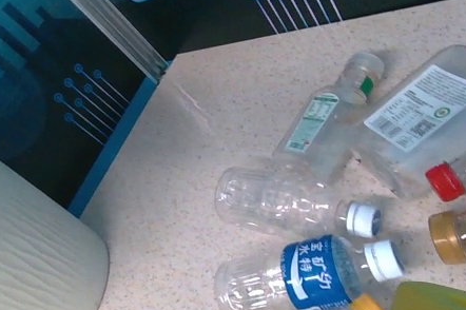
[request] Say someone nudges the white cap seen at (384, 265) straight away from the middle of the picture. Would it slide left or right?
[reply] right
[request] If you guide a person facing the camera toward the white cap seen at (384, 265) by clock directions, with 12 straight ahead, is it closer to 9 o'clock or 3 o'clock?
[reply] 9 o'clock
